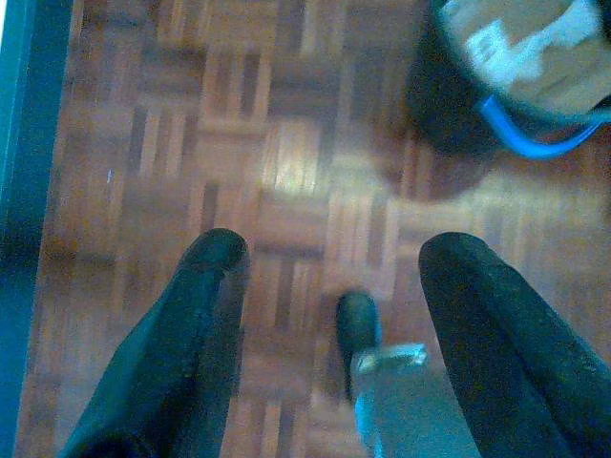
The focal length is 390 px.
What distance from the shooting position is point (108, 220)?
68.6 centimetres

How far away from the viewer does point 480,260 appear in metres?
0.083

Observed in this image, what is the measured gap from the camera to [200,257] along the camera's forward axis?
0.267 ft

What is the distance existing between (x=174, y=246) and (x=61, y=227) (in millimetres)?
210

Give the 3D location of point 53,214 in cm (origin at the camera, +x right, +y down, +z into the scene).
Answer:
(-45.7, -3.2, 68.9)

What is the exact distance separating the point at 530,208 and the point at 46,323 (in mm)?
860

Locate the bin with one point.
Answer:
(458,104)

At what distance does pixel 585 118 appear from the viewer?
42.2 cm

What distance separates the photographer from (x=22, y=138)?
0.670 metres

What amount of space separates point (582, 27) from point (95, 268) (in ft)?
2.654

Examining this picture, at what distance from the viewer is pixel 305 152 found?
67.6 cm

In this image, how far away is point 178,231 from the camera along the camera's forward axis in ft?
2.233

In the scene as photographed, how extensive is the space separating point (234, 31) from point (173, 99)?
0.166 metres

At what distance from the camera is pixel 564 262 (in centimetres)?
64.7

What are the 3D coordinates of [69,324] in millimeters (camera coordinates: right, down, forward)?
(-420, 163, 674)
